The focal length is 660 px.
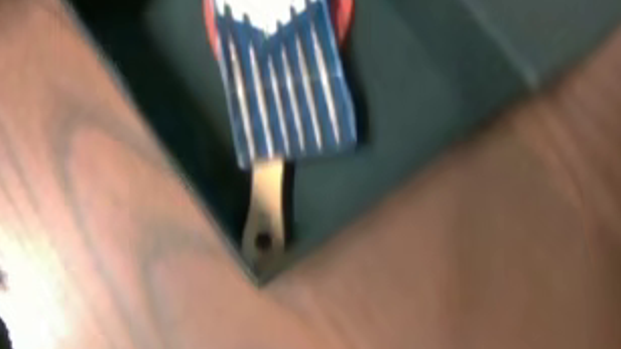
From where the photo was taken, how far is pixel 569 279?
1.360ft

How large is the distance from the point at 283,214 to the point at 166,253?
73 mm

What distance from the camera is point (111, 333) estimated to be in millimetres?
381

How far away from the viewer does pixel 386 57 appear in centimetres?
42.4

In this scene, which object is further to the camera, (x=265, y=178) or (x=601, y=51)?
(x=601, y=51)

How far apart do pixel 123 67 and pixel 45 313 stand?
15.1 centimetres

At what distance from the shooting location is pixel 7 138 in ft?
1.290

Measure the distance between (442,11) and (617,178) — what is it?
0.550 feet

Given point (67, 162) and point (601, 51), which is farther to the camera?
point (601, 51)

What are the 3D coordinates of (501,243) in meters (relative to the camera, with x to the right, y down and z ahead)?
(0.119, 0.042, 0.414)

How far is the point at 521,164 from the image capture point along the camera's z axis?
1.394 feet

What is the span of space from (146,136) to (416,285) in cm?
18.8

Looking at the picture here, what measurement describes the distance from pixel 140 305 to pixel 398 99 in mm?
201

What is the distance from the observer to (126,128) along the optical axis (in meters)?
0.401

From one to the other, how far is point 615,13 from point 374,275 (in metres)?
0.238

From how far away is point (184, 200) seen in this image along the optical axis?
1.305ft

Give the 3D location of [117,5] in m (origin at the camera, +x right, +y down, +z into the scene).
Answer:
(-0.122, -0.107, 0.407)

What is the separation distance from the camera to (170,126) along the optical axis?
40.2 centimetres

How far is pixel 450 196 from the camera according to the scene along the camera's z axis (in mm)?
416

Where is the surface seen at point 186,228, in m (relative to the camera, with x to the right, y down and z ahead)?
(-0.074, 0.032, 0.395)
